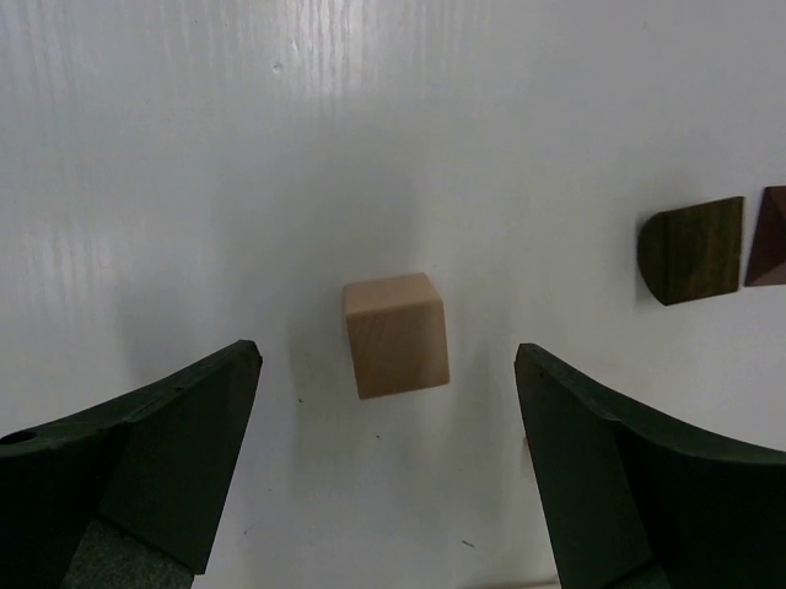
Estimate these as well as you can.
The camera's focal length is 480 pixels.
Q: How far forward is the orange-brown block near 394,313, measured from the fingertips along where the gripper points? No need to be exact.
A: roughly 7 millimeters
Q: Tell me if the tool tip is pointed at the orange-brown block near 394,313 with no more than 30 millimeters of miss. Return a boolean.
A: true
